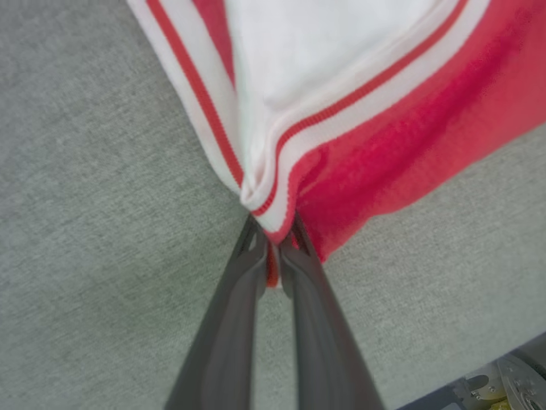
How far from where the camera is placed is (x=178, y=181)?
0.09 metres

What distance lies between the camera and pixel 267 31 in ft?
0.25

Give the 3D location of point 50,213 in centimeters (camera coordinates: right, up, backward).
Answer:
(-7.8, -0.3, -9.3)

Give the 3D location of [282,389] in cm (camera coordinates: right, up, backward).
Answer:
(0.5, -8.7, -13.2)

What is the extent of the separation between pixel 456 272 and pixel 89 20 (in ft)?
0.54

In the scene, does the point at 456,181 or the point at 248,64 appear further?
the point at 456,181

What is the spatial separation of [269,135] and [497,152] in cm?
8.6

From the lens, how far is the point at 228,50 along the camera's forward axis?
0.08 metres

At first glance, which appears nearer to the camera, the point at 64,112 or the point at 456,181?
the point at 64,112

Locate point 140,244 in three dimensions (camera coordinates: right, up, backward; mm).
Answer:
(-48, -14, -99)

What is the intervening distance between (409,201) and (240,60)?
0.251 ft

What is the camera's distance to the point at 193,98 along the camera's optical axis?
0.09m

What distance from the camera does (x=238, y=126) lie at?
0.09 m

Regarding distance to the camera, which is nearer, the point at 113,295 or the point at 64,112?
the point at 64,112

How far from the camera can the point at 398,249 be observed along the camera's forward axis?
0.11 metres

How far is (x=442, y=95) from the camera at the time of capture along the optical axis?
0.09 metres

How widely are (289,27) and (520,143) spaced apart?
3.73 inches

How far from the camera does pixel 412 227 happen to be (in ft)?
0.36

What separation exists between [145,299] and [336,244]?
77mm

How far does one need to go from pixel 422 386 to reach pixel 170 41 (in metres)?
0.19

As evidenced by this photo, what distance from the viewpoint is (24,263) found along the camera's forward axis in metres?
0.10
